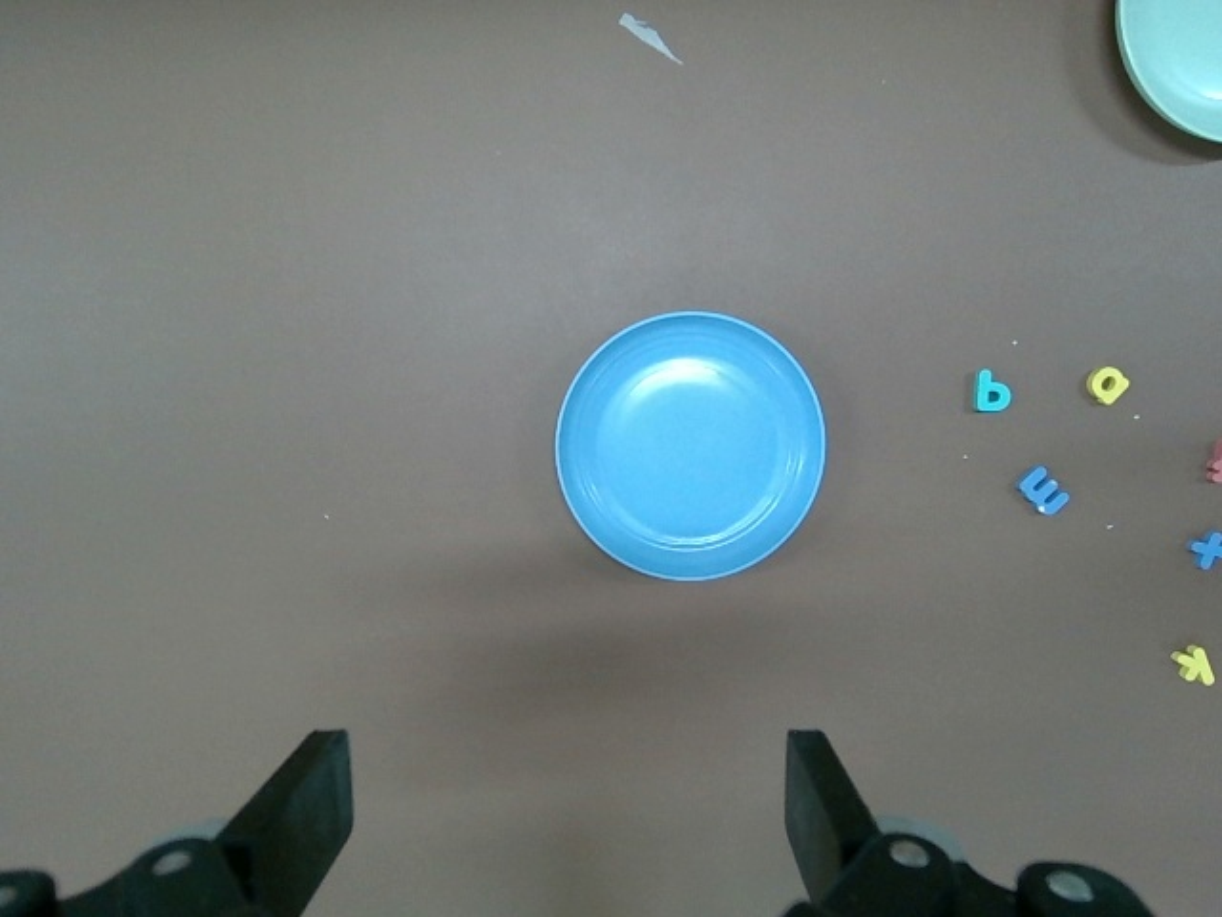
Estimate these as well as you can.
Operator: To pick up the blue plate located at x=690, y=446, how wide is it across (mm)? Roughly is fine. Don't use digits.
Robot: one hundred ninety-nine millimetres
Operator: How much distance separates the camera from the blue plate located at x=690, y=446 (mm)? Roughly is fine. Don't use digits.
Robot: five hundred fifty-seven millimetres
